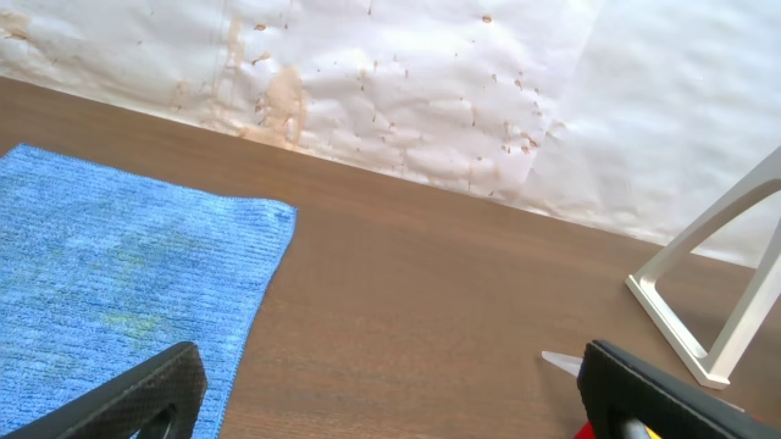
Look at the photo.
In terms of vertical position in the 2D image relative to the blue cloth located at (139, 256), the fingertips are further down.
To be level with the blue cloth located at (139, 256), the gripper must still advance 20.2 centimetres.
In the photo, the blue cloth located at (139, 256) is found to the left of the gripper.
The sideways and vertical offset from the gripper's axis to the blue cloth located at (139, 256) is 22.1 centimetres to the left and 10.3 centimetres down.
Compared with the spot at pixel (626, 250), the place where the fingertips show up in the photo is lower.
